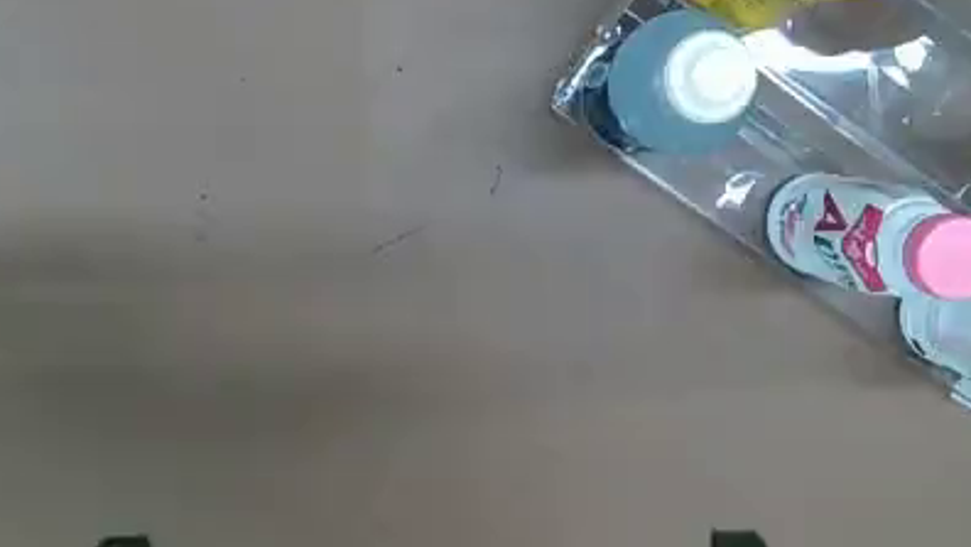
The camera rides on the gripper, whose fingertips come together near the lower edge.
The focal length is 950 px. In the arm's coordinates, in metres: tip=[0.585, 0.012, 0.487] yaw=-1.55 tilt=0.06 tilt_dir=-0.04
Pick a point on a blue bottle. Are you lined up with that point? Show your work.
Blue bottle: pixel (673, 91)
Spot straight below the gripper: (481, 250)
Error right in the image ≈ 0.087 m
Error up in the image ≈ 0.089 m
Image right, in the arm's axes = (cos(yaw), sin(yaw)) = (cos(-1.55), sin(-1.55)) = (0.021, -1.000)
Image up, in the arm's axes = (-sin(yaw), cos(yaw)) = (1.000, 0.021)
Move = error right · image right + error up · image up = 0.087 · (0.021, -1.000) + 0.089 · (1.000, 0.021) = (0.091, -0.085) m
New position = tip + move = (0.585, 0.012) + (0.091, -0.085) = (0.676, -0.073) m
Length of the move = √(0.091² + (-0.085)²) = 0.125 m
Lined up (within 0.02 m)? 0.125 ≥ 0.02, so no
